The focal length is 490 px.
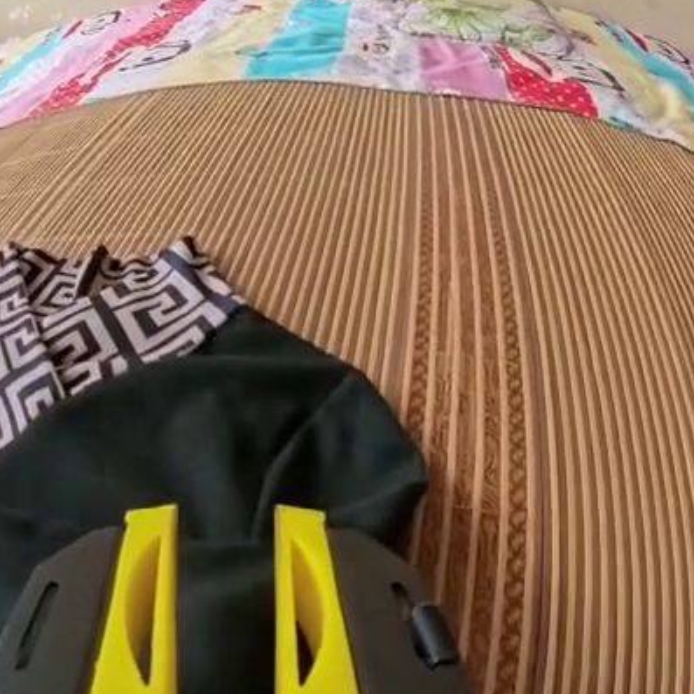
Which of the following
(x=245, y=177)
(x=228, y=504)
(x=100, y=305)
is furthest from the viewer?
(x=245, y=177)

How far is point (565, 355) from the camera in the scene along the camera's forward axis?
0.290m

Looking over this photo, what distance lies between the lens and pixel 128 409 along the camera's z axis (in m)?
0.232

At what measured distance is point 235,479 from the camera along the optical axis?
212 mm

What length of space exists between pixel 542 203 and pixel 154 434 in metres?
0.352

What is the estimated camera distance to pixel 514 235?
37.1 cm

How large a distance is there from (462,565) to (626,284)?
9.89 inches

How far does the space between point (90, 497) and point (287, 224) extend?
246mm

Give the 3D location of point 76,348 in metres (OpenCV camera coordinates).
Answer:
(-0.158, -0.007, 0.268)

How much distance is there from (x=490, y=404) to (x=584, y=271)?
6.01 inches

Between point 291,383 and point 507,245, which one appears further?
point 507,245

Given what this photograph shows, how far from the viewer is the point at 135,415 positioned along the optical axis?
23.0 centimetres

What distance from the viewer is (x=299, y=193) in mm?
403

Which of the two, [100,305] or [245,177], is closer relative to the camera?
[100,305]

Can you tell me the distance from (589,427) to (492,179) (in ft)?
0.822

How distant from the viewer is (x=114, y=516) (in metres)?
0.192

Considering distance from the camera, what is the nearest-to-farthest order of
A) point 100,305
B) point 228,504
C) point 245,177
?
point 228,504 → point 100,305 → point 245,177

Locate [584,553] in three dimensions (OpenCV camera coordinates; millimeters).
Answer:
(115, 84, 207)

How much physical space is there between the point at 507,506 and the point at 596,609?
0.062 m

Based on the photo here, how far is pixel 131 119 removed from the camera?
0.547m

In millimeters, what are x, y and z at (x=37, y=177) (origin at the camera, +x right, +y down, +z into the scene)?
(-312, -210, 471)

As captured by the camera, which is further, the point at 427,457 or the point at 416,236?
the point at 416,236

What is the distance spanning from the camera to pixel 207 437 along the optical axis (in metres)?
0.226
